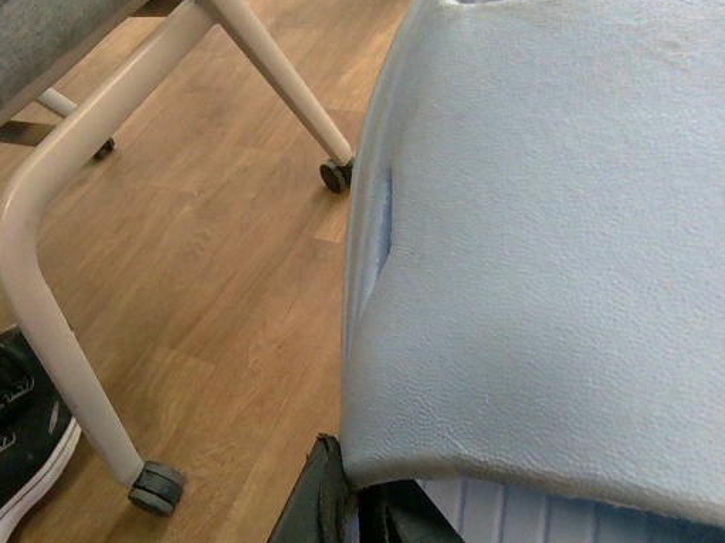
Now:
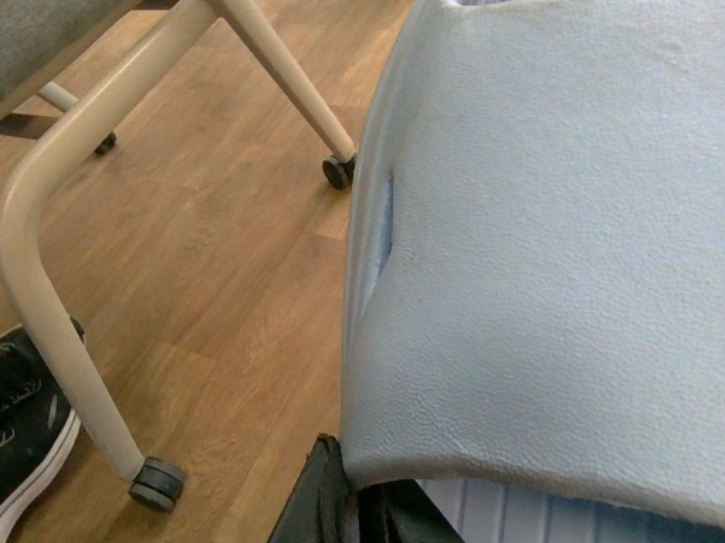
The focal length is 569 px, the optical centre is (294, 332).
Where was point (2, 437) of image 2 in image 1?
[2, 441]
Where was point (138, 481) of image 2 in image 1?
[137, 485]
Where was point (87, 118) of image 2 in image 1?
[85, 124]
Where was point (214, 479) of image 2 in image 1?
[214, 483]
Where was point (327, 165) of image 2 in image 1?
[324, 169]
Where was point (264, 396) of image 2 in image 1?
[263, 399]
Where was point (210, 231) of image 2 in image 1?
[208, 235]
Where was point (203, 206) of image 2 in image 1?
[201, 210]
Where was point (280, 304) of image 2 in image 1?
[278, 307]
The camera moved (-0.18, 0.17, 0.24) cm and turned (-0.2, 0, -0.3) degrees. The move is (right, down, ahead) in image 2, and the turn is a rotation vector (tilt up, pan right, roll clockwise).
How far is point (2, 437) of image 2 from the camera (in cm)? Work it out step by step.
In image 1: (2, 441)
Lens distortion: small
Corrected for the turn = (2, 441) rotated by (0.2, 0, 0.3) degrees = (2, 437)
Shift in x = 2 - 2 = 0 px, too small to triangulate
Depth ≈ 60.7 cm
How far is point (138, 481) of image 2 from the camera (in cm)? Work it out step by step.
In image 1: (137, 485)
Lens distortion: small
Corrected for the turn = (137, 485) rotated by (0.2, 0, 0.3) degrees = (136, 482)
Shift in x = 136 - 138 = -2 px, too small to triangulate
Depth ≈ 57.1 cm
